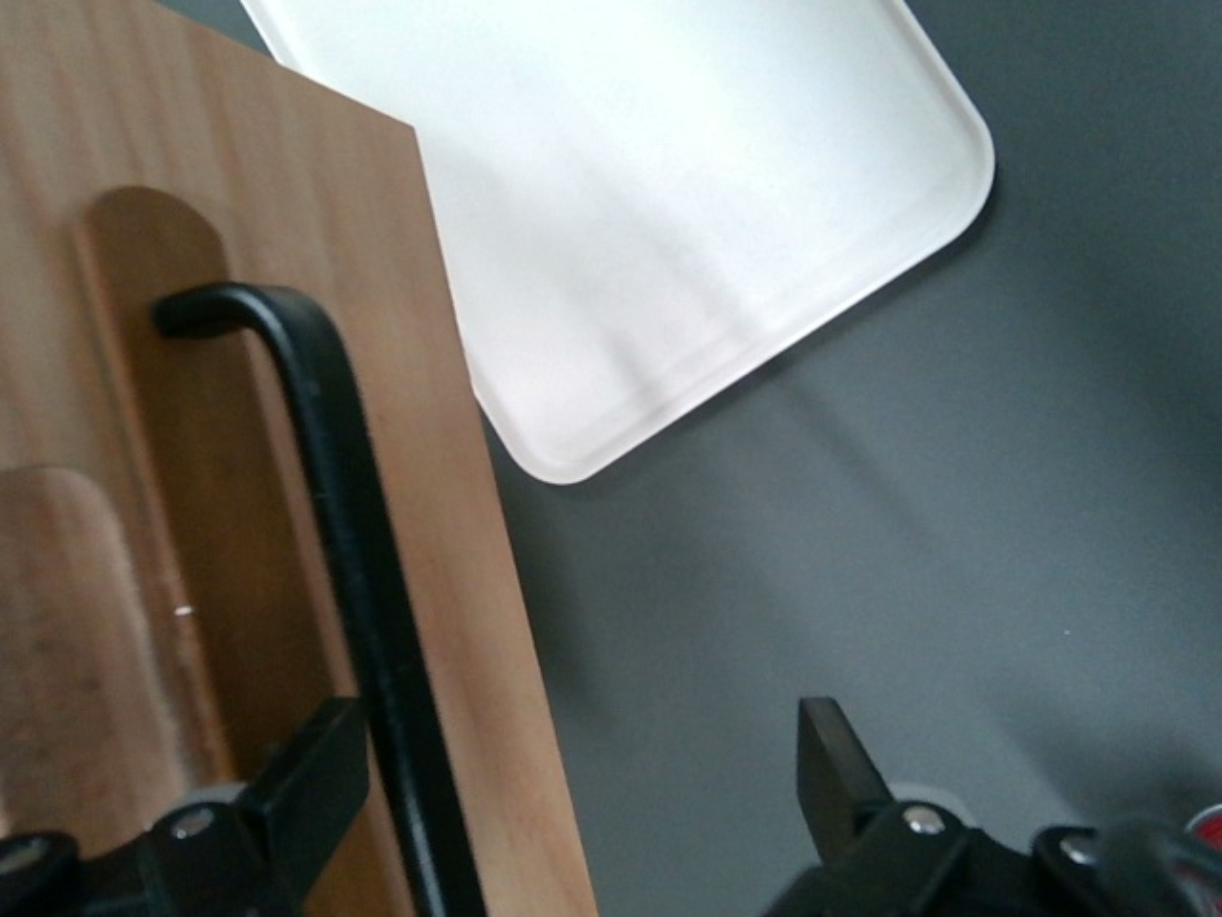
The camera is 0.362 m above the table.
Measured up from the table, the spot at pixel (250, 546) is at 0.259 m.
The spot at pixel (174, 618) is 0.277 m above the table.
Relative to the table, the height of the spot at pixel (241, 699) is 0.270 m.
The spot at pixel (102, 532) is 0.283 m above the table.
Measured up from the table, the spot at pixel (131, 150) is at 0.260 m.
